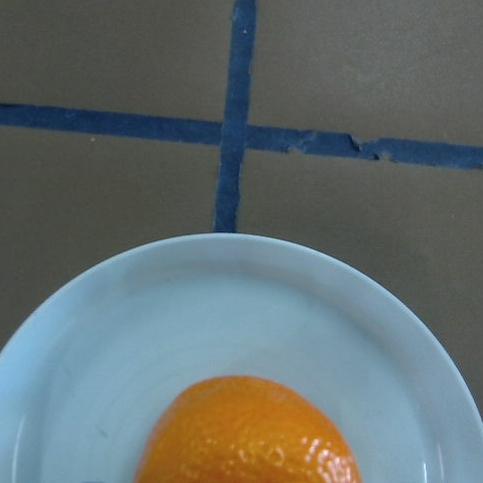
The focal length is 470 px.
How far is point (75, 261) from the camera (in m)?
0.186
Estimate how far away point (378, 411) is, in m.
0.176
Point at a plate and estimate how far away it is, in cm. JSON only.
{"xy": [176, 312], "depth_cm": 17.8}
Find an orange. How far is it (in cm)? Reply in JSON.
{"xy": [233, 428], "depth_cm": 14.7}
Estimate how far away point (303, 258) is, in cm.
16.7
